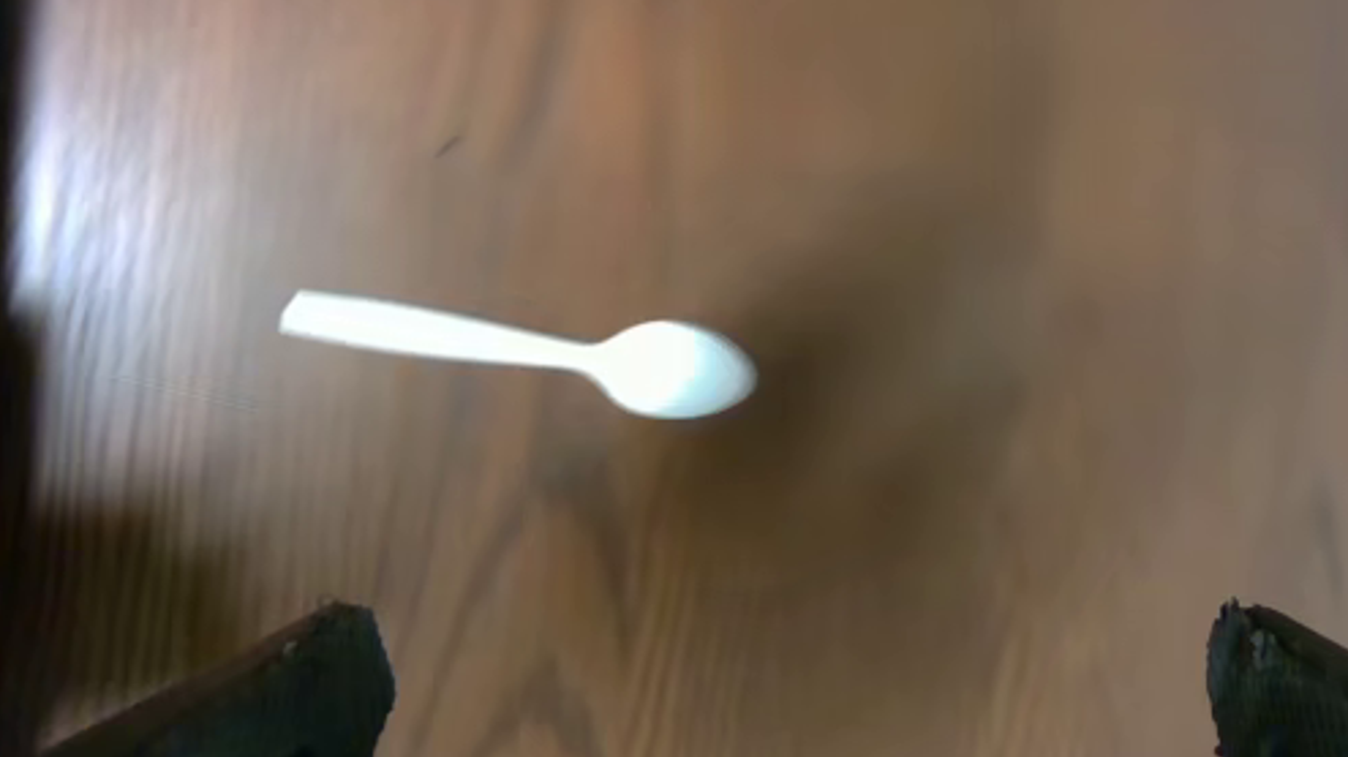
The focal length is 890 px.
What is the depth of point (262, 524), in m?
0.289
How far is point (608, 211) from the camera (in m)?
0.334
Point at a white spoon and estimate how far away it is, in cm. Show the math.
Position in the image: (668, 368)
Edge pixels: (326, 341), (752, 377)
Span in the image = √((752 − 326)² + (377 − 341)²) = 428 px
True span ≈ 15.6 cm
Depth = focal length × true span ÷ span in the image = 890 × 15.6 ÷ 428 = 32.4 cm
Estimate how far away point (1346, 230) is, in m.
0.534
